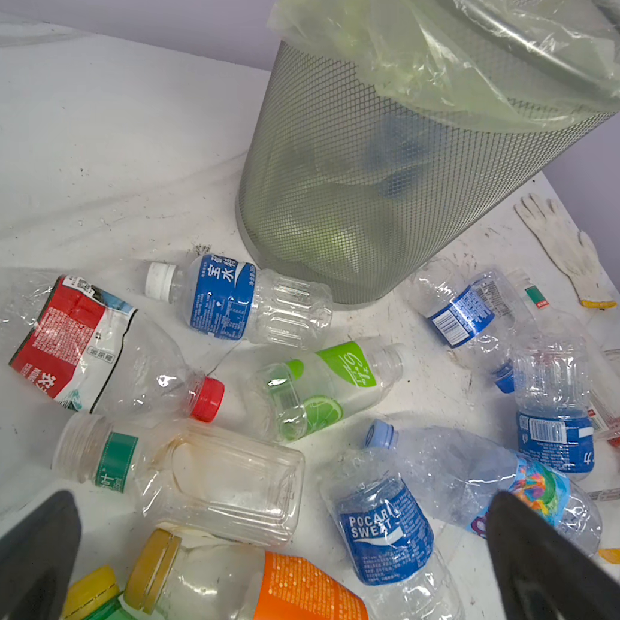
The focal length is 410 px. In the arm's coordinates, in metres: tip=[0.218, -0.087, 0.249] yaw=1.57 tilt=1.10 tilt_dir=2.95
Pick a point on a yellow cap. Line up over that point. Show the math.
Yellow cap: pixel (155, 562)
Spot straight below the gripper: (166, 560)
Offset right in the picture ~ -0.006 m
Offset up in the picture ~ -0.001 m
Picture right, in the arm's axes = (cos(yaw), sin(yaw)) = (cos(1.57), sin(1.57)) = (0.001, 1.000)
Picture up, in the arm's axes = (-sin(yaw), cos(yaw)) = (-1.000, 0.001)
Move = offset right * picture right + offset up * picture up = -0.006 * (0.001, 1.000) + (-0.001) * (-1.000, 0.001) = (0.001, -0.006) m
Target = tip + move = (0.218, -0.087) + (0.001, -0.006) = (0.219, -0.093) m
Distance to move = sqrt(0.001**2 + (-0.006)**2) = 0.006 m
Already lined up (within 0.02 m)? 0.006 < 0.02, so yes
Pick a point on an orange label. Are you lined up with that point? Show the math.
Orange label: pixel (307, 616)
Spot straight below the gripper: (166, 560)
Offset right in the picture ~ 0.087 m
Offset up in the picture ~ -0.028 m
Picture right, in the arm's axes = (cos(yaw), sin(yaw)) = (cos(1.57), sin(1.57)) = (0.001, 1.000)
Picture up, in the arm's axes = (-sin(yaw), cos(yaw)) = (-1.000, 0.001)
Move = offset right * picture right + offset up * picture up = 0.087 * (0.001, 1.000) + (-0.028) * (-1.000, 0.001) = (0.028, 0.087) m
Target = tip + move = (0.218, -0.087) + (0.028, 0.087) = (0.246, 0.000) m
Distance to move = sqrt(0.028**2 + 0.087**2) = 0.091 m
Lined up (within 0.02 m)? 0.091 >= 0.02, so no
